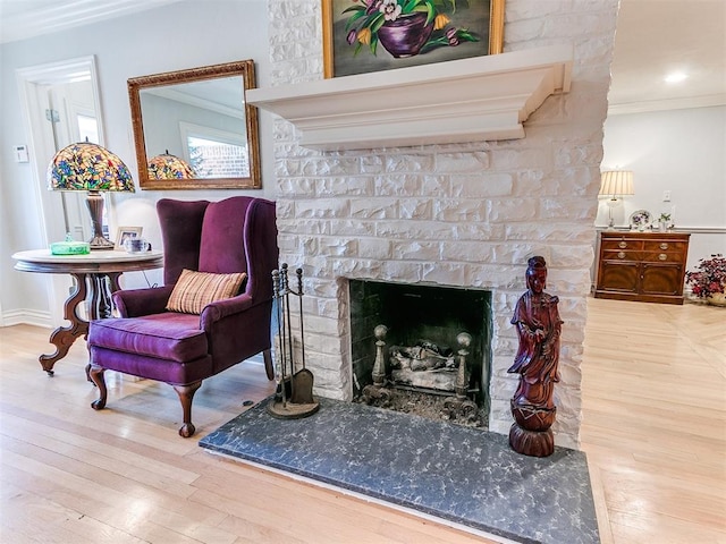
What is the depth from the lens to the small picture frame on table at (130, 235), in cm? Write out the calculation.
Edges: (116, 237), (142, 237)
Physical size parallel to the image plane: about 19.1 cm
Apparent size = 142 - 116 = 26 px
Focal length: about 400 px
Depth = focal length * physical size / apparent size = 400 * 19.1 / 26 = 293.8 cm
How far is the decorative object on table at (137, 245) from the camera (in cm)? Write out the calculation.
Edges: (124, 245), (151, 245)
Physical size parallel to the image plane: about 17.9 cm
Apparent size = 151 - 124 = 27 px
Depth = focal length * physical size / apparent size = 400 * 17.9 / 27 = 265.2 cm
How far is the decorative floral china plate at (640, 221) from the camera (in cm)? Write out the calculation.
Edges: (629, 220), (652, 220)
Physical size parallel to the image plane: about 26.8 cm
Apparent size = 652 - 629 = 23 px
Depth = focal length * physical size / apparent size = 400 * 26.8 / 23 = 466.1 cm
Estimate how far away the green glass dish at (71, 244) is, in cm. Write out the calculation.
Edges: (49, 246), (89, 244)
Physical size parallel to the image plane: about 24.0 cm
Apparent size = sqrt((89 - 49)^2 + (246 - 244)^2) = 40 px
Depth = focal length * physical size / apparent size = 400 * 24.0 / 40 = 240.0 cm
